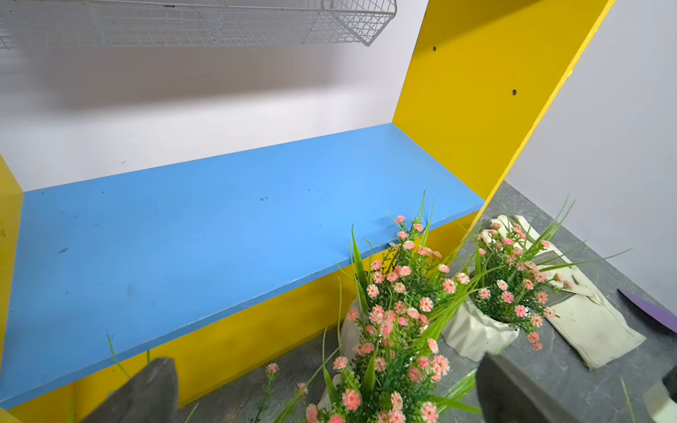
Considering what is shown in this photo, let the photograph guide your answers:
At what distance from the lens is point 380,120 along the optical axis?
0.769m

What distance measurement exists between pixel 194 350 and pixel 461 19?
493mm

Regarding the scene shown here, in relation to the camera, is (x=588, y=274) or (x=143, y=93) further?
(x=588, y=274)

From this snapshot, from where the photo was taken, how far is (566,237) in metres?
0.643

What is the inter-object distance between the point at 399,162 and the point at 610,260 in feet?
1.552

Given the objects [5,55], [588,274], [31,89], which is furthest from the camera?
[588,274]

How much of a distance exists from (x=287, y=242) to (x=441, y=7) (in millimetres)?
346

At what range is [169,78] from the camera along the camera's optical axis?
462 mm

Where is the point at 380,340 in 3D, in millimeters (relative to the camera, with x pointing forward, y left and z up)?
(248, -31, -93)

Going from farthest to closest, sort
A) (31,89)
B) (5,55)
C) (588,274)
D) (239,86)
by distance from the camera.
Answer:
(588,274)
(239,86)
(31,89)
(5,55)

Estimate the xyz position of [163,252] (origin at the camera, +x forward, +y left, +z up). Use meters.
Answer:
(0.282, 0.162, -0.035)

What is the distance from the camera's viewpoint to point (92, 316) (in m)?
0.233

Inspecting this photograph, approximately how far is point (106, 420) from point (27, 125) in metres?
0.530

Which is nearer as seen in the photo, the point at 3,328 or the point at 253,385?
the point at 3,328

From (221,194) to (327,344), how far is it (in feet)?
0.721

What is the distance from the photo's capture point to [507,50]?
355mm

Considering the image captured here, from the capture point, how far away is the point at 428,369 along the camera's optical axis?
0.725 feet

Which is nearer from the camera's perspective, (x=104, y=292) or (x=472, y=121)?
(x=104, y=292)

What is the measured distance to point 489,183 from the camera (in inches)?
16.31

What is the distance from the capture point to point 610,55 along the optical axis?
56.1 cm

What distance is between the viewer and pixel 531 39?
0.333 meters

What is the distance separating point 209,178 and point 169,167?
0.051 meters

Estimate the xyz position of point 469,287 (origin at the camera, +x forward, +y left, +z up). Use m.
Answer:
(0.270, -0.108, -0.058)
